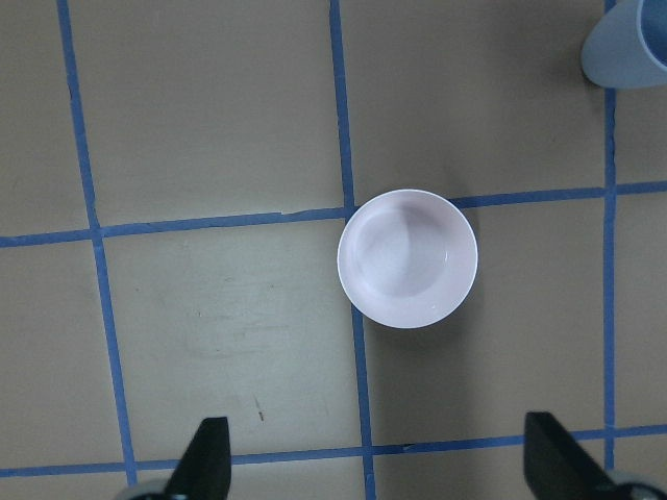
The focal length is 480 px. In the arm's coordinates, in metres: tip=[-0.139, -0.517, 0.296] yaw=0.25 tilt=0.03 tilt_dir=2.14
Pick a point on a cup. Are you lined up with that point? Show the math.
Cup: pixel (623, 52)
Spot straight below the gripper: (355, 289)
Error right in the image ≈ 0.201 m
Error up in the image ≈ 0.184 m
Image right, in the arm's axes = (cos(yaw), sin(yaw)) = (cos(0.25), sin(0.25)) = (0.969, 0.247)
Image up, in the arm's axes = (-sin(yaw), cos(yaw)) = (-0.247, 0.969)
Move = error right × image right + error up × image up = 0.201 × (0.969, 0.247) + 0.184 × (-0.247, 0.969) = (0.149, 0.228) m
New position = tip + move = (-0.139, -0.517) + (0.149, 0.228) = (0.010, -0.289) m
Length of the move = √(0.149² + 0.228²) = 0.272 m
Lined up (within 0.02 m)? 0.272 ≥ 0.02, so no
